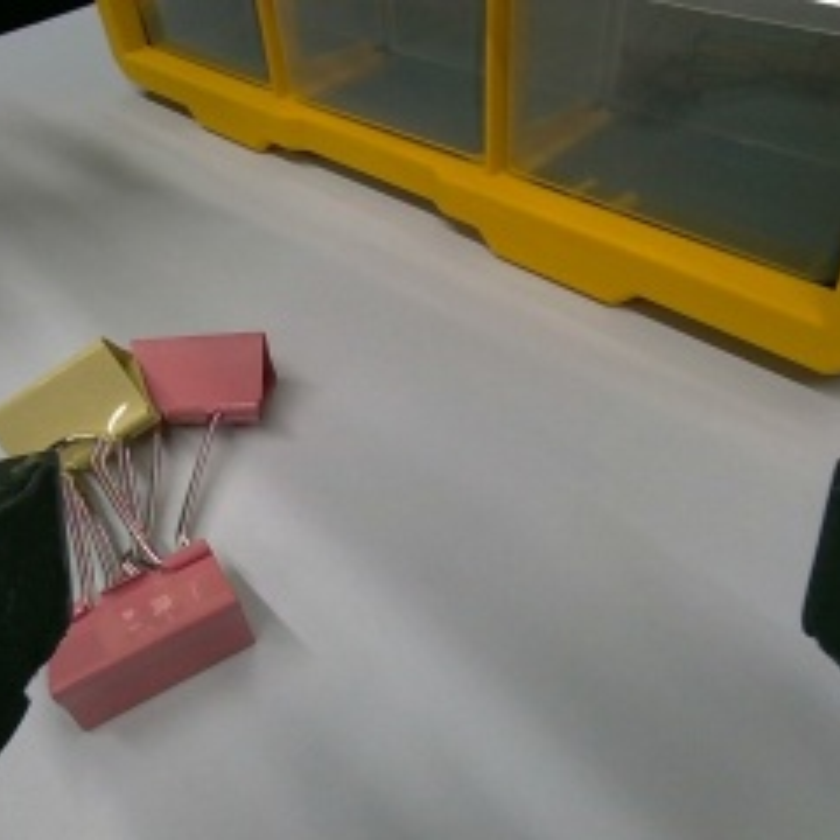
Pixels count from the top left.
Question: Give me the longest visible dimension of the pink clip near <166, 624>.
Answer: 41 mm

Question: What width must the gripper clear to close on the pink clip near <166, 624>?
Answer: 25 mm

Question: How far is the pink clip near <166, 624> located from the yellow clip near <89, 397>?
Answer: 76 mm

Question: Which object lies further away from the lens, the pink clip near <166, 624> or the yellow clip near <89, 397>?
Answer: the yellow clip

